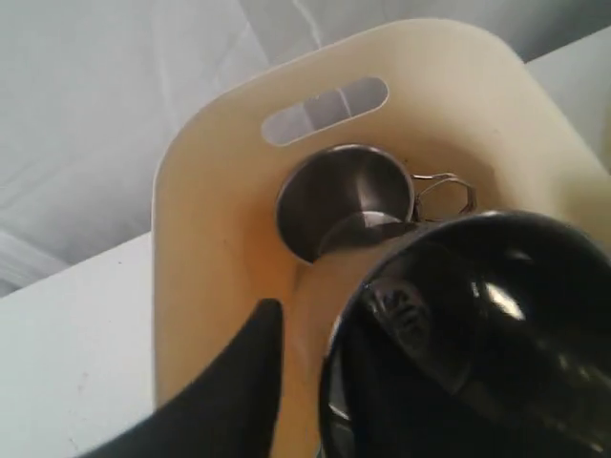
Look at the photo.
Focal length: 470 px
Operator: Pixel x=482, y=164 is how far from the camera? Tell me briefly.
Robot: Pixel x=482, y=164 lies at roughly 26.0 cm from the camera.
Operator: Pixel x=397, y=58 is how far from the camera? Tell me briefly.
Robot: Pixel x=397, y=58 lies at roughly 24.8 cm from the camera.
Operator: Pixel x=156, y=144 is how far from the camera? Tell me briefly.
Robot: Pixel x=156, y=144 lies at roughly 41.8 cm from the camera.
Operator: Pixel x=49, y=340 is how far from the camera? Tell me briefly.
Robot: Pixel x=49, y=340 lies at roughly 40.7 cm from the camera.
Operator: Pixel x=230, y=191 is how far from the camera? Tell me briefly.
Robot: Pixel x=230, y=191 lies at roughly 28.2 cm from the camera.
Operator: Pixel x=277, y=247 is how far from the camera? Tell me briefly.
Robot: Pixel x=277, y=247 lies at roughly 32.3 cm from the camera.
